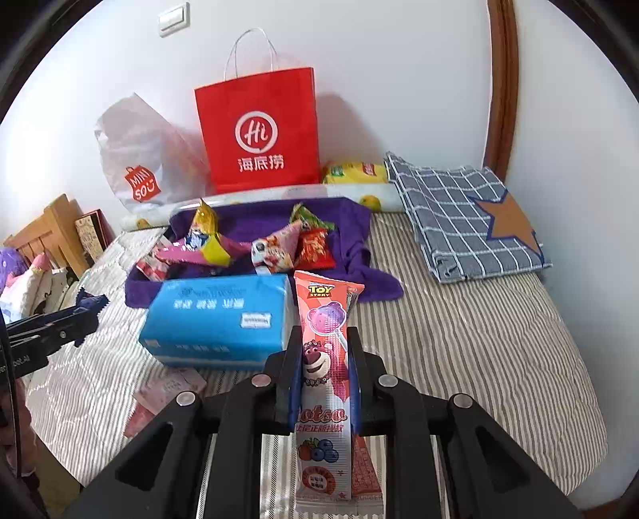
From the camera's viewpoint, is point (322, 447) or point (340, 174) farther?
point (340, 174)

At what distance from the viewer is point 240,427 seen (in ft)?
0.173

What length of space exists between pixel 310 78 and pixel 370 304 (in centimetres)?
37.5

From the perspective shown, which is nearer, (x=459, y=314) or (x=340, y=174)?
(x=459, y=314)

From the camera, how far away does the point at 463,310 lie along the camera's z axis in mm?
274

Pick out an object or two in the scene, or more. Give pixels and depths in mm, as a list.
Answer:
- long pink lollipop wrapper (325, 359): 95 mm
- blue tissue pack (219, 319): 206 mm

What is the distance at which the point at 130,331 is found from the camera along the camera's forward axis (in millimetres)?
260

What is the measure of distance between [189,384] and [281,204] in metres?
0.327

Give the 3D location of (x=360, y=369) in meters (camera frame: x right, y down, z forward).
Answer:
(0.013, 0.034, 0.081)

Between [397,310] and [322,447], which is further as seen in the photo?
[397,310]

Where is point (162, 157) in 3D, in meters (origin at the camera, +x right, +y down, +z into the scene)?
(-0.332, -0.233, 0.383)

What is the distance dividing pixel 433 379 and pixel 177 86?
760 mm

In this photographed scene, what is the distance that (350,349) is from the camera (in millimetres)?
95

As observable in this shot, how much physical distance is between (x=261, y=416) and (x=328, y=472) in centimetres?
3.7

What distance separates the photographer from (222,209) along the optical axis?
0.429 meters

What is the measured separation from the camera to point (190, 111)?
0.445 metres

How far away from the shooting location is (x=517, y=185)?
0.450m

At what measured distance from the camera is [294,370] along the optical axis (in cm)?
8.0
